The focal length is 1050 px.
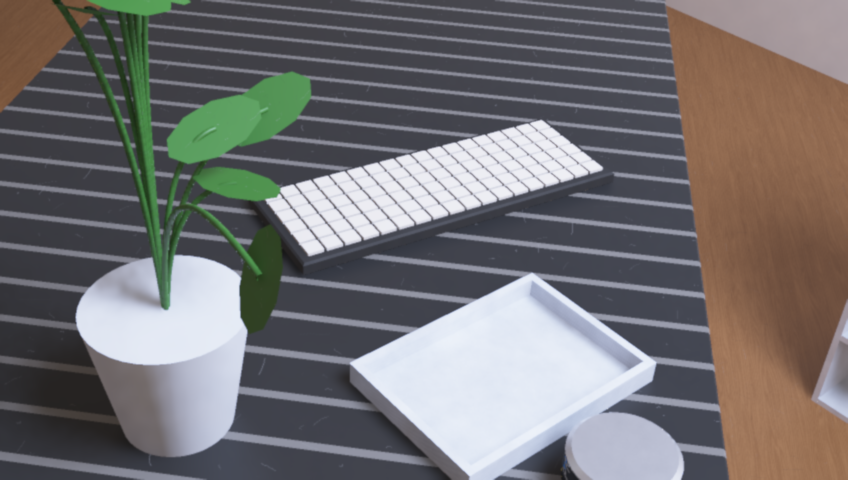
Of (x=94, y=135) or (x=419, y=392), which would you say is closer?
(x=419, y=392)

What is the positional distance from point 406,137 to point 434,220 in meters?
0.183

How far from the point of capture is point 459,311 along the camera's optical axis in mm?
899

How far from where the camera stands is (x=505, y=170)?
1.092 metres

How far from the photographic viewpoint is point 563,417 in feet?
2.631

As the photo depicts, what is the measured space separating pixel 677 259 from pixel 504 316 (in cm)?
19.8

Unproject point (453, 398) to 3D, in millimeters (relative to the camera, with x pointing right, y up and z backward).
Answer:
(23, -126, -838)

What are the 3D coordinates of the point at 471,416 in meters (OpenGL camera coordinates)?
(0.037, -0.138, -0.822)

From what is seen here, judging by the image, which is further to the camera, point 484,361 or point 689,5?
point 689,5

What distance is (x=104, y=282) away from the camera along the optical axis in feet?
2.519

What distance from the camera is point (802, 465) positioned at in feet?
6.561

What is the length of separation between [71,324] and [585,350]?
0.436m

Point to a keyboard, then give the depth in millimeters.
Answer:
[426, 193], 1050 millimeters

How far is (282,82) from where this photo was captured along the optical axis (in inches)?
29.19

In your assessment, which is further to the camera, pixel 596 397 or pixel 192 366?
pixel 596 397

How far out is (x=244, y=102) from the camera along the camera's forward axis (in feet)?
2.349

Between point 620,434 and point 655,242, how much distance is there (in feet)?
1.005

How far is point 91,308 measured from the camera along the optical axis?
2.439 ft
